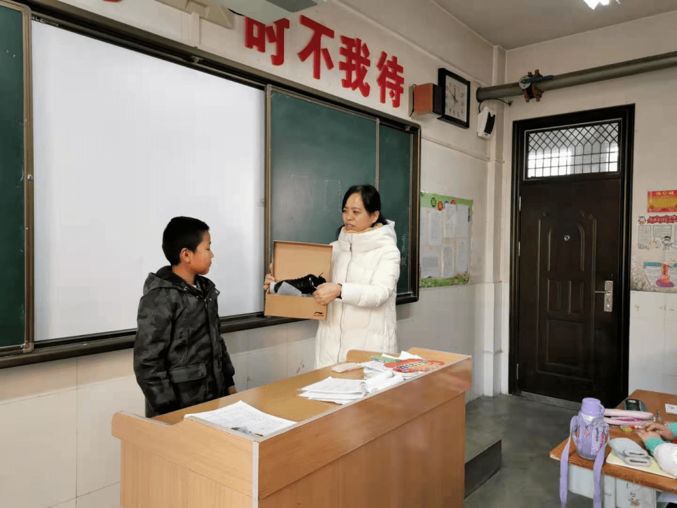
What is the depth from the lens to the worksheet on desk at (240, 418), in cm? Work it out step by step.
Edge pixels: (185, 415), (295, 424)
Real size across the view ~ 30.5 cm
Size in pixels = sqrt((295 - 185)**2 + (424 - 415)**2) = 110 px
Focal length ~ 490 px
Depth = focal length * real size / size in pixels = 490 * 30.5 / 110 = 135.9 cm
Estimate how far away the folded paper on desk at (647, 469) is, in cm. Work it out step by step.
Edge pixels: (605, 460), (674, 476)
Real size across the view ~ 21.3 cm
Size in pixels = sqrt((674 - 605)**2 + (476 - 460)**2) = 71 px
Depth = focal length * real size / size in pixels = 490 * 21.3 / 71 = 147.0 cm
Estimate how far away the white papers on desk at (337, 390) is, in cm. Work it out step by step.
Edge pixels: (302, 388), (367, 393)
Real size across the view ~ 21.7 cm
Size in pixels = sqrt((367 - 302)**2 + (393 - 388)**2) = 65 px
Depth = focal length * real size / size in pixels = 490 * 21.7 / 65 = 163.6 cm
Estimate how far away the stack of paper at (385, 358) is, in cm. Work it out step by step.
Edge pixels: (363, 362), (421, 362)
Real size across the view ~ 23.1 cm
Size in pixels = 421 - 363 = 58 px
Depth = focal length * real size / size in pixels = 490 * 23.1 / 58 = 195.2 cm
